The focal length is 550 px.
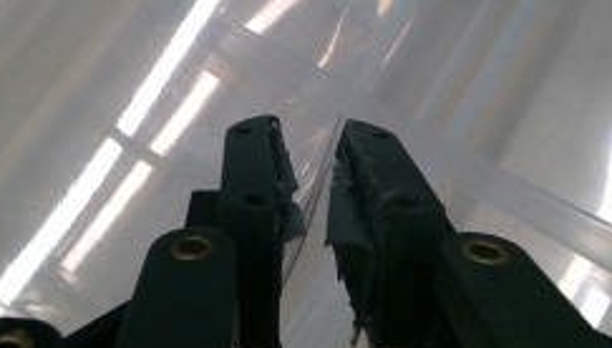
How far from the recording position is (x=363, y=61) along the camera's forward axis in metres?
0.291

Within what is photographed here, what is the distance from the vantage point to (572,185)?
270 millimetres

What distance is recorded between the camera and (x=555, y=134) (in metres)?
0.277

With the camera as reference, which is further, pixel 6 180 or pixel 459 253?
pixel 6 180

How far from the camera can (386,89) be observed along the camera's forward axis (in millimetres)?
286

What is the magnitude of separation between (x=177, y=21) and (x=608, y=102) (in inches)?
9.01

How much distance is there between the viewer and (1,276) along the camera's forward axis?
0.269 m

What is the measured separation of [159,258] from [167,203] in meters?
0.205

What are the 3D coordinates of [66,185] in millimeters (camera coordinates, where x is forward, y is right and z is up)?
(280, -126, -6)

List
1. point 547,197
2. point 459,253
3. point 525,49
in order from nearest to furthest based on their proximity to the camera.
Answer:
1. point 459,253
2. point 547,197
3. point 525,49

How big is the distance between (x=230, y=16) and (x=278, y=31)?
2.9 centimetres

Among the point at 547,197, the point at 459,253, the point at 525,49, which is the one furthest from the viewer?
the point at 525,49

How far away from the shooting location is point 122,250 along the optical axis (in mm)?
269

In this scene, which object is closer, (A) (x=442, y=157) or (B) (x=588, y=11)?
(A) (x=442, y=157)

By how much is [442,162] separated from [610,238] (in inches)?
3.19

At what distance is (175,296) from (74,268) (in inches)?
8.87

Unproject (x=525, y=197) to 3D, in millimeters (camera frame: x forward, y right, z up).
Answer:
(268, 103, -11)

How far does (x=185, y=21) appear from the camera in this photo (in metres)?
0.301

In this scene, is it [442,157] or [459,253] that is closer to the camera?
[459,253]

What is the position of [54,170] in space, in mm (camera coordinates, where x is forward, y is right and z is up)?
(282, -135, 2)

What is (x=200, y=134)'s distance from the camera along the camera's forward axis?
0.283 meters

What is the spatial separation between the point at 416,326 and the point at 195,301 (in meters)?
0.039

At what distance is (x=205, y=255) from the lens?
0.252ft
